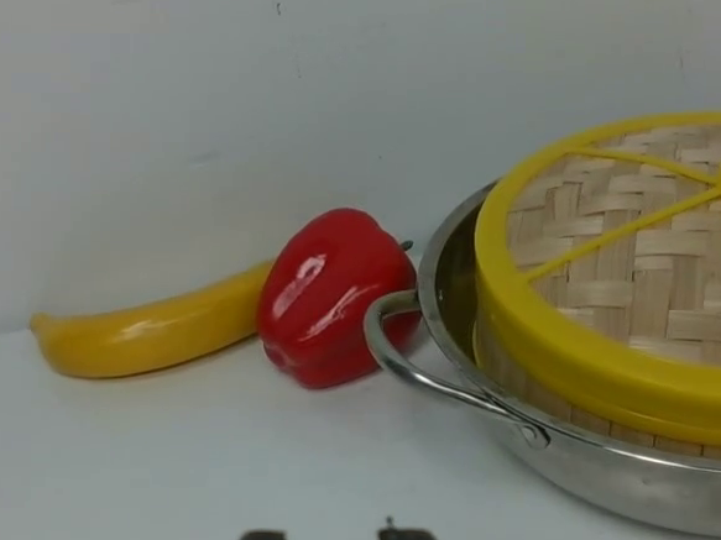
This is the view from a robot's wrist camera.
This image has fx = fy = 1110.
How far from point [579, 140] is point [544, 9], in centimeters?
about 8.6 cm
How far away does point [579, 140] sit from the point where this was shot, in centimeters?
about 57.9 cm
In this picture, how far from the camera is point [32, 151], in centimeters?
about 60.3 cm
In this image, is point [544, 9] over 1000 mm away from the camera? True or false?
false
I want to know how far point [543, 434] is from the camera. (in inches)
about 18.0 in
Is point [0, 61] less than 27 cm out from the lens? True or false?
false
